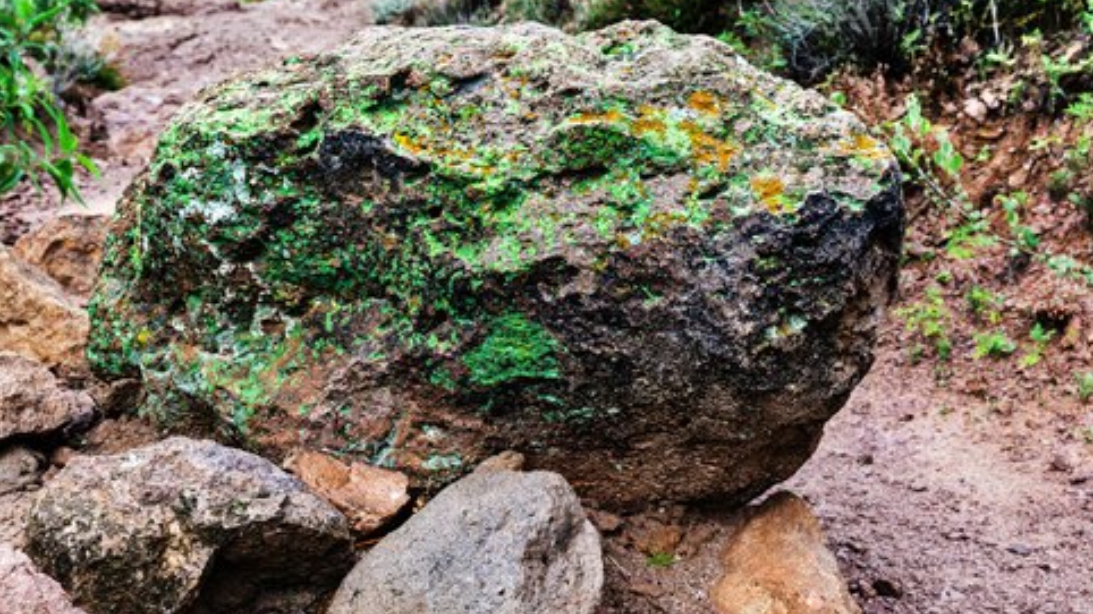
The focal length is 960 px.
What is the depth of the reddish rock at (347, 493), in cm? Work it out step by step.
Edge pixels: (296, 449), (382, 529)
Real size ≈ 29.3 cm
Size in pixels = √((382 - 296)² + (529 - 449)²) = 117 px
Distance from the camera = focal length × real size / size in pixels = 960 × 29.3 / 117 = 240.4 cm
